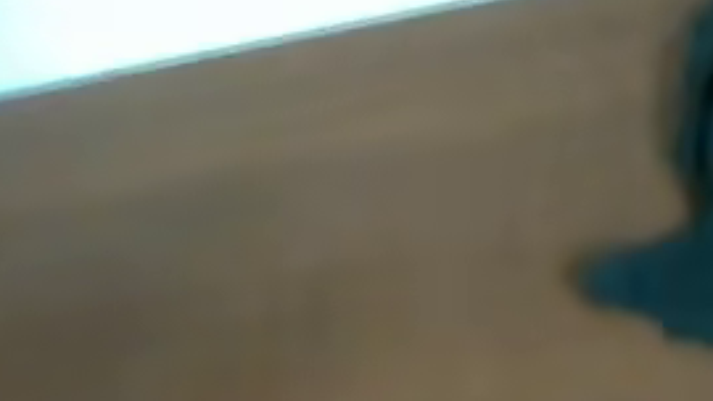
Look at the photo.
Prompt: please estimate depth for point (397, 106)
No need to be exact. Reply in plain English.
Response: Roughly 663 mm from the viewpoint.

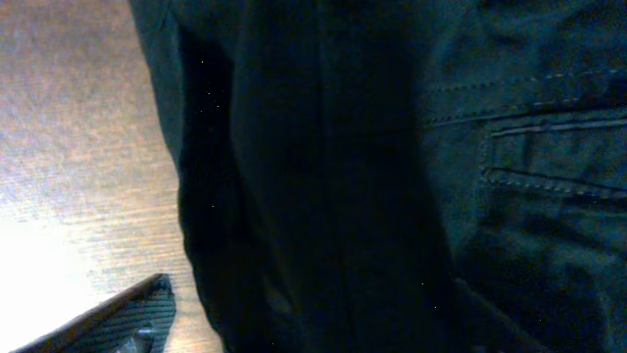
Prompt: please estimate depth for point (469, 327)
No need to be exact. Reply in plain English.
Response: Roughly 83 mm from the viewpoint.

